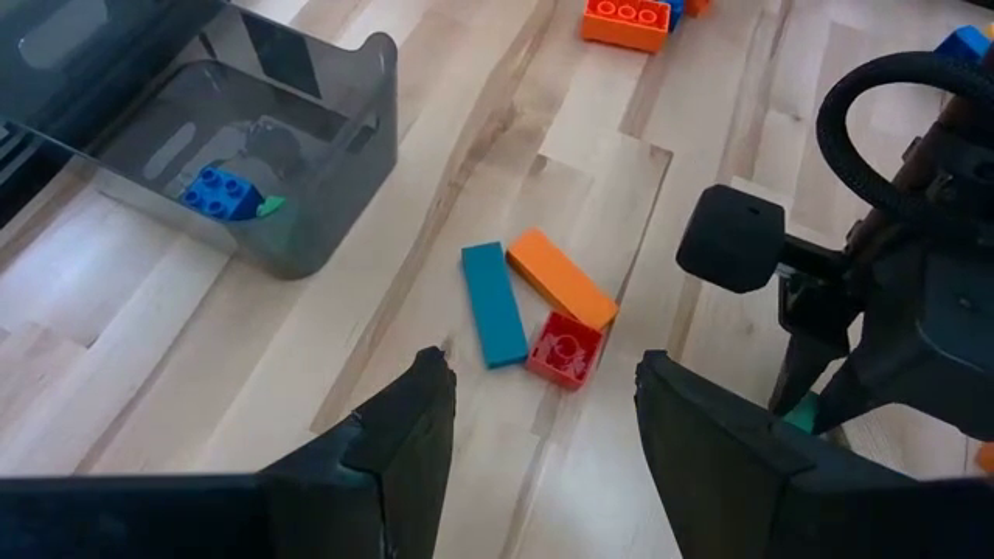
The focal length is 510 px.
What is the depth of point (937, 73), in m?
0.168
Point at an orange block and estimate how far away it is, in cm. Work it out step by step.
Position in the image: (536, 258)
Edge pixels: (517, 240), (605, 325)
Size in the image = sqrt((605 - 517)^2 + (325 - 240)^2) = 122 px
True size: about 7.3 cm
Depth = focal length * true size / size in the image = 510 * 7.3 / 122 = 30.5 cm
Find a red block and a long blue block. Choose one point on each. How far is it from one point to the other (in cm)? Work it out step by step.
Red block: pixel (567, 343), depth: about 27.7 cm
Long blue block: pixel (485, 266), depth: about 29.8 cm
Difference across the image: about 6.3 cm
Depth difference = 29.8 - 27.7 = 2.1 cm
Total distance = sqrt(difference across the image^2 + depth difference^2) = sqrt(6.3^2 + 2.1^2) = 6.6 cm
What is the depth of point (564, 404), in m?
0.280
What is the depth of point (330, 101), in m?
0.346
